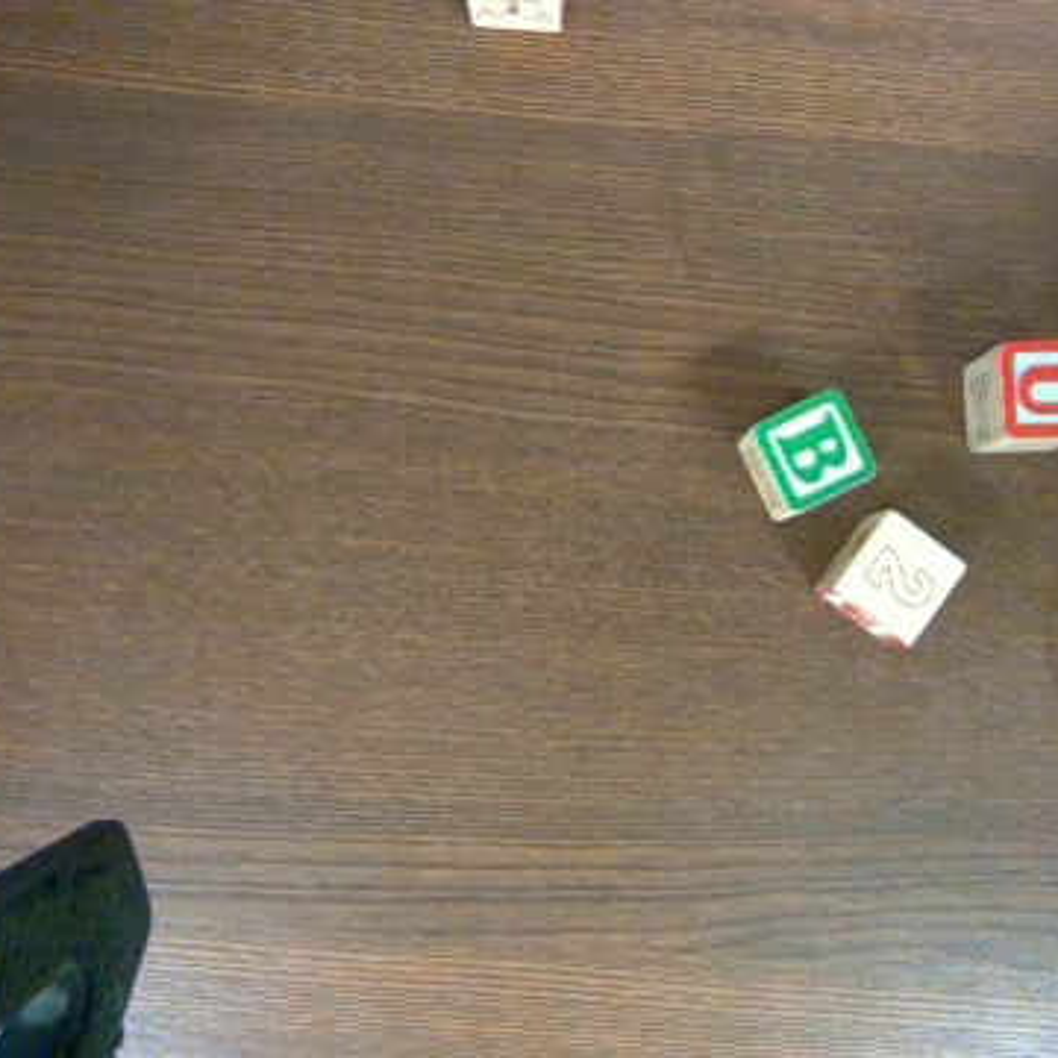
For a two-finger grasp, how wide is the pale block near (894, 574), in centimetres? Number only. 3.3
